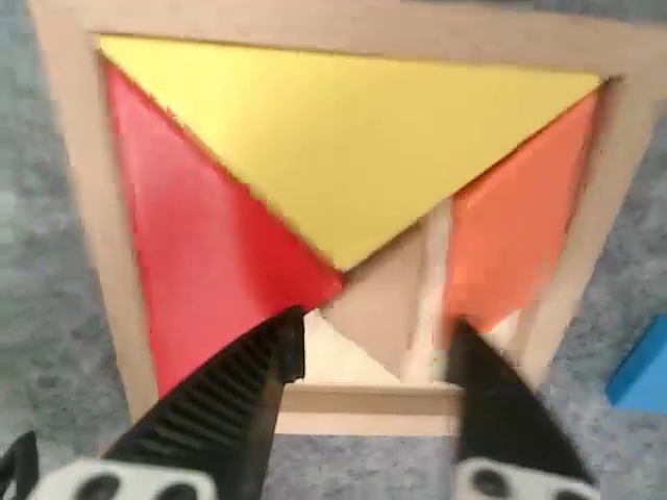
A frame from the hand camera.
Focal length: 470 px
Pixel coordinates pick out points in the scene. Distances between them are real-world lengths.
Operator: How far from pixel (418,332) is pixel (499,454)?
Robot: 4.8 centimetres
Operator: Next: depth of pixel (418,332) minus depth of pixel (499,454).
Robot: 4.6 centimetres
Operator: Say the depth of pixel (49,53).
Robot: 8.9 centimetres
Operator: Depth-wise, which is further back, pixel (461,191) or pixel (624,431)?
Robot: pixel (624,431)
Operator: Quick one: depth of pixel (263,58)?
Robot: 8.8 centimetres
Operator: What distance is there between pixel (624,431) and pixel (263,58)?
Robot: 16.8 centimetres
